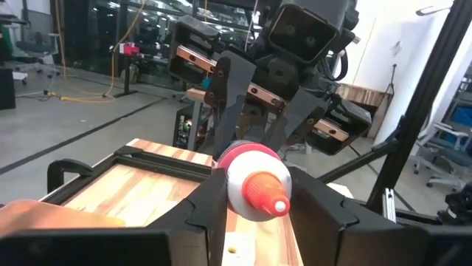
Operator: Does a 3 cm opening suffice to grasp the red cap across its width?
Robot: Yes.
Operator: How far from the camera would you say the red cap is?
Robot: 8 cm.
